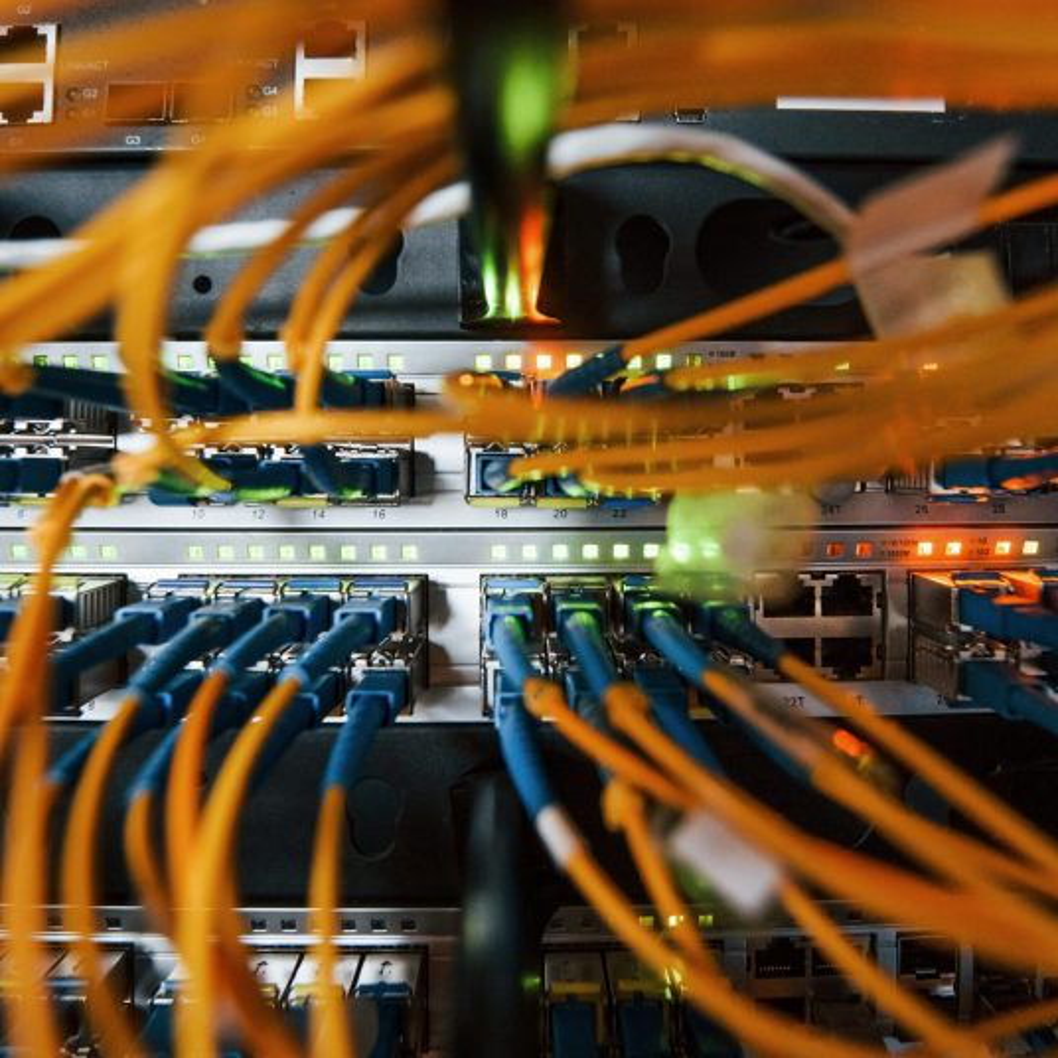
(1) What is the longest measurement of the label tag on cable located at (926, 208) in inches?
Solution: 1.5 inches.
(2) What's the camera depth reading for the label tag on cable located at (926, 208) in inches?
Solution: 6.9 inches.
